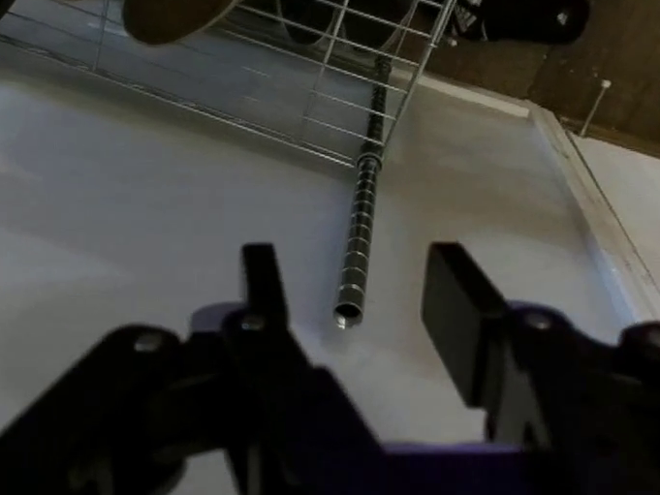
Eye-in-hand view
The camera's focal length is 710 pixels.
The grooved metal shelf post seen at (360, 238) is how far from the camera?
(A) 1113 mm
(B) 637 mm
B
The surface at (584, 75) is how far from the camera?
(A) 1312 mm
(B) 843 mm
A
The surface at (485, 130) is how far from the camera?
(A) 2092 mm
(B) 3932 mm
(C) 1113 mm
C
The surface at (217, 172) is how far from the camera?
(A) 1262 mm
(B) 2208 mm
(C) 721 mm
C
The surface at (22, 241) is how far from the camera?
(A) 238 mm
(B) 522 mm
B
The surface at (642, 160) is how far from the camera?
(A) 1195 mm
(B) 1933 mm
A
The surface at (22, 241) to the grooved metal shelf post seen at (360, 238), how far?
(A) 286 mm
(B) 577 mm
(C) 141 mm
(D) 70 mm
A
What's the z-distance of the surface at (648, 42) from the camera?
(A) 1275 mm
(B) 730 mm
A
